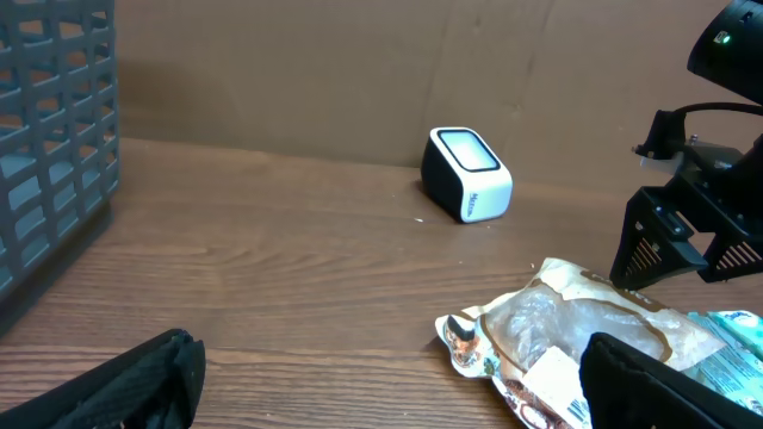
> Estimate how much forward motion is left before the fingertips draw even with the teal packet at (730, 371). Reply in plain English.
0.160 meters in the pointing direction.
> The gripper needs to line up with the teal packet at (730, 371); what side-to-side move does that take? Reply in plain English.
Probably 0.290 meters right.
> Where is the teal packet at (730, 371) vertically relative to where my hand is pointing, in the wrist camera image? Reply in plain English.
0.185 meters down in the wrist view.
